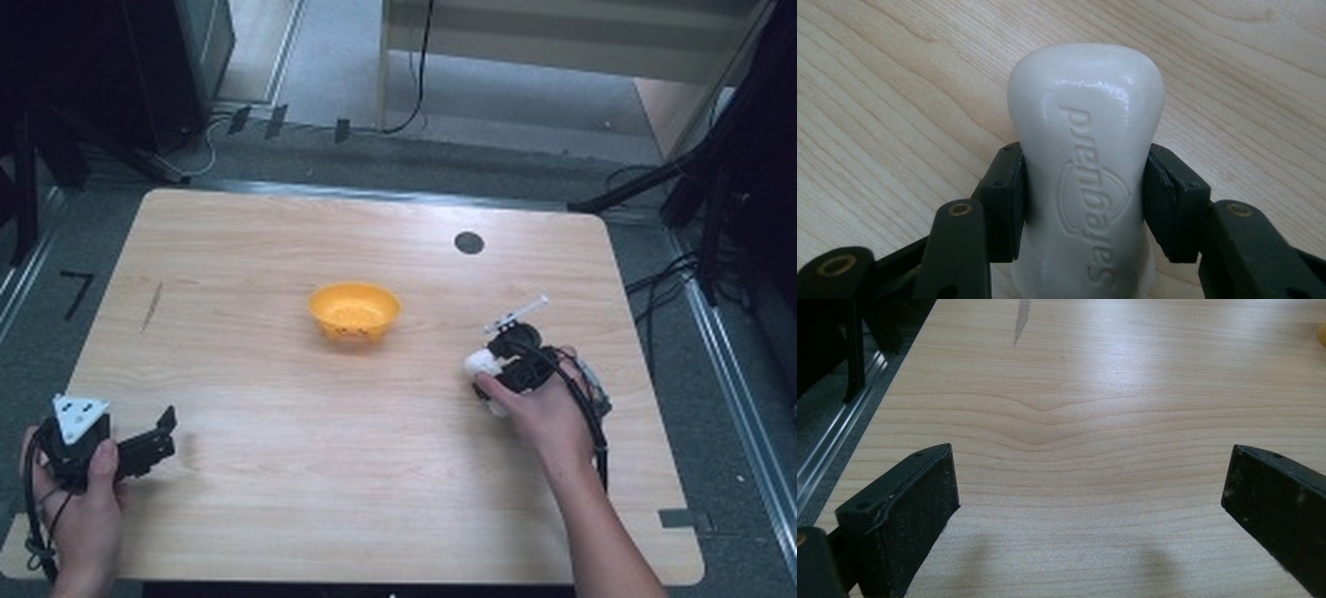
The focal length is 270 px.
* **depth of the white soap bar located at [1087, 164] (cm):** 8.0
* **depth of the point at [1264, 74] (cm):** 11.6
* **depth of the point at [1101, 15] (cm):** 12.1
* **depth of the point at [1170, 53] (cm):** 11.9
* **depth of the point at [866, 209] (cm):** 12.0
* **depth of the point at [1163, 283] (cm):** 10.8
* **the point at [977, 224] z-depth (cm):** 6.2
